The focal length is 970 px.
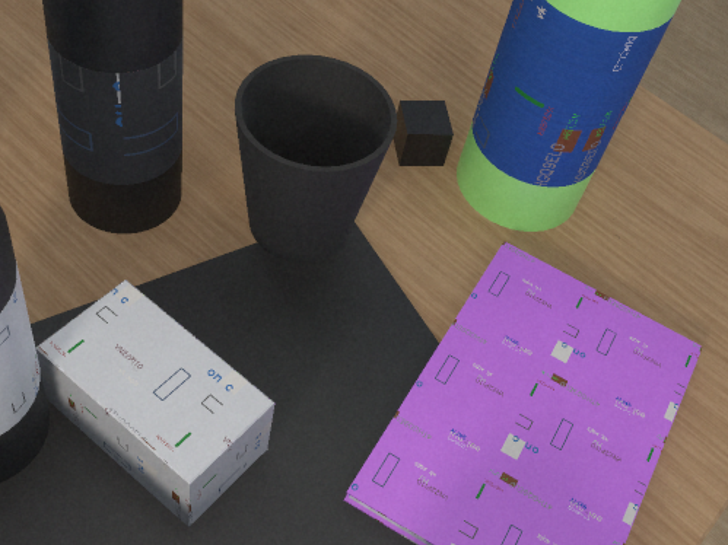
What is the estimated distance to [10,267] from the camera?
343mm

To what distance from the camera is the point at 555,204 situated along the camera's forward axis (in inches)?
21.35

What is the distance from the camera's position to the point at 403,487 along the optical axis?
0.443m

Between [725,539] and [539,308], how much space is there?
0.968 metres

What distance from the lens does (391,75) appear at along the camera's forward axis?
2.034ft

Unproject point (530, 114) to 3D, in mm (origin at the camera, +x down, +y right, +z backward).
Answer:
(-81, 85, -491)

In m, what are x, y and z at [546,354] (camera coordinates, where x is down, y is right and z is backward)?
(0.042, 0.094, -0.498)

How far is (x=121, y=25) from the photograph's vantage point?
0.405 meters

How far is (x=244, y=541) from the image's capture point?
1.404ft

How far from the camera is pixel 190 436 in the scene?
1.319 ft

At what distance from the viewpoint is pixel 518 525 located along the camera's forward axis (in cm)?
44.1

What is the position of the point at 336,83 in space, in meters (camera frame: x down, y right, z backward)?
(-0.097, -0.014, -0.496)

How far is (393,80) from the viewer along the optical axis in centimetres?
61.7
